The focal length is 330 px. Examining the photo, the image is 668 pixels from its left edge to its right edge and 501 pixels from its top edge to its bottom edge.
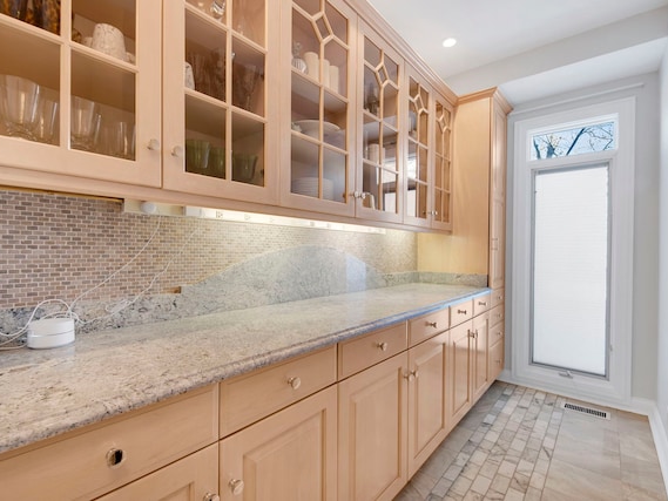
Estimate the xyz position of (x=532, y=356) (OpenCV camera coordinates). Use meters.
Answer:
(1.77, 0.95, 3.01)

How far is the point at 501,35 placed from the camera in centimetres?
237

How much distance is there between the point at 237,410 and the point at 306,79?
130cm

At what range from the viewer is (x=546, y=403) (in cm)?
269

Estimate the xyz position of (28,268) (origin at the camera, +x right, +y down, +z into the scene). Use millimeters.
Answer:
(-916, 53, 932)

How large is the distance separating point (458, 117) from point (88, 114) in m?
2.67

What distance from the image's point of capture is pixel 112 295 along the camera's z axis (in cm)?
109

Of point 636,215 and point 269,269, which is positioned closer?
point 269,269

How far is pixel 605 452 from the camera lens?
205cm

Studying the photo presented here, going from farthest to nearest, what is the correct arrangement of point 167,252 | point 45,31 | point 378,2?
point 378,2, point 167,252, point 45,31

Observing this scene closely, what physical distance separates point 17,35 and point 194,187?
20.3 inches

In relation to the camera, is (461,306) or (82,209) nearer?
(82,209)

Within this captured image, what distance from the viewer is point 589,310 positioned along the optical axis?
9.07 feet

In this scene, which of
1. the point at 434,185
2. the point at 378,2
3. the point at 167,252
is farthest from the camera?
the point at 434,185

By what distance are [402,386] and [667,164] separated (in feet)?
7.16

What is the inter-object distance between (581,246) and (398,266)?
1523 mm

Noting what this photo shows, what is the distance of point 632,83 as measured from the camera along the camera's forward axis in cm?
256

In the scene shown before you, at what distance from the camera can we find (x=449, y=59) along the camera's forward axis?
2.70 meters

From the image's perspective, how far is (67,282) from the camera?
1.00 meters

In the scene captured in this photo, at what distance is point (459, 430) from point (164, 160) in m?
2.36

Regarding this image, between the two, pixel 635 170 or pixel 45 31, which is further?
pixel 635 170

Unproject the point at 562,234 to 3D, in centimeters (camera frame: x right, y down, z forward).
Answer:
(195, -14, 288)

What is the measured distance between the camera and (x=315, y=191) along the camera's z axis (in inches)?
57.1
